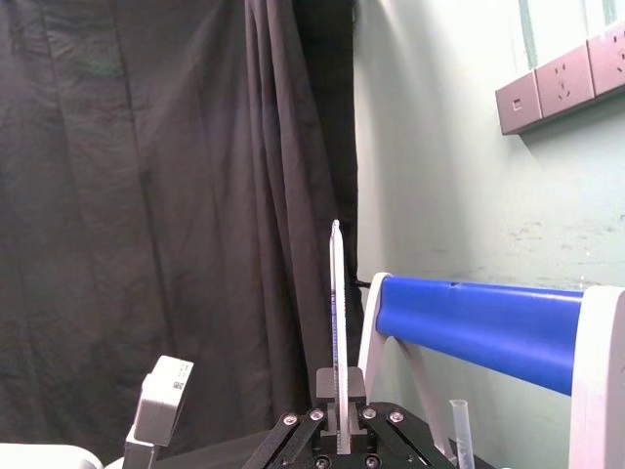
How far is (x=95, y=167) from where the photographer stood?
108.8 centimetres

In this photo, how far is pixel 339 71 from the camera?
1185 mm

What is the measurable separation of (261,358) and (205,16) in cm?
102.5

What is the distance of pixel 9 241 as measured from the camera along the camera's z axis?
1.054 metres

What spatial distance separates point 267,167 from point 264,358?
0.536m

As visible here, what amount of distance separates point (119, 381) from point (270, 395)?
1.419 ft

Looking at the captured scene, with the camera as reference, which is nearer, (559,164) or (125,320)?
(559,164)

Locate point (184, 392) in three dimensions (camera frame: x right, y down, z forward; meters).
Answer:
(-0.085, 0.098, 0.247)

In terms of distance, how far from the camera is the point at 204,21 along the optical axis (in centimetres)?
113.8

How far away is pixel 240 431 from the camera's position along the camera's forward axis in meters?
1.132

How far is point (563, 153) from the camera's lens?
25.33 inches

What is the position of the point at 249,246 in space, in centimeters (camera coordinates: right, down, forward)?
(-19.1, 1.7, 110.2)

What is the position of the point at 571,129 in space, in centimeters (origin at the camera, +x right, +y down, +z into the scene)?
(42.0, -18.3, 62.6)

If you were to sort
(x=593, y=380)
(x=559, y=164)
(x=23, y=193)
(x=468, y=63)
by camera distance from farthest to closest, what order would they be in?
(x=23, y=193), (x=468, y=63), (x=559, y=164), (x=593, y=380)

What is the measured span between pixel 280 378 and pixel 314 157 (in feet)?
1.850

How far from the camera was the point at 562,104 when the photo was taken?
596 mm

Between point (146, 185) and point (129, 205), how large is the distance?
0.077 meters

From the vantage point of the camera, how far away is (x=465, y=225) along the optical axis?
0.881 metres

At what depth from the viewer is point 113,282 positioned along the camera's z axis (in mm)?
1093

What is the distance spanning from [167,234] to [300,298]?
475 millimetres

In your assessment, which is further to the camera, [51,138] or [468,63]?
[51,138]

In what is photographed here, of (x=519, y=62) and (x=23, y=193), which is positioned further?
(x=23, y=193)

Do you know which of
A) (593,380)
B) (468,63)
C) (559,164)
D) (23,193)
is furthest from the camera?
(23,193)
